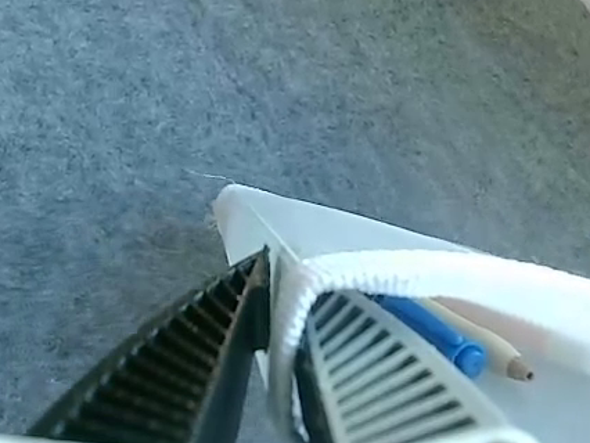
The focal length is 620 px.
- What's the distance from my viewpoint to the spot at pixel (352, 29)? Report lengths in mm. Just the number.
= 439
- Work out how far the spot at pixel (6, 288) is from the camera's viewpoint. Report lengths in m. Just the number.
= 0.289
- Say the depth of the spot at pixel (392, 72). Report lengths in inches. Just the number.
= 17.0
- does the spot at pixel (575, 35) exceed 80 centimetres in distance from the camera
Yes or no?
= No.
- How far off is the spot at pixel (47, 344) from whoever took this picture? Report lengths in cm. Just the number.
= 28.5
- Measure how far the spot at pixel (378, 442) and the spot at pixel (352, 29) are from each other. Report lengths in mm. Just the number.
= 389
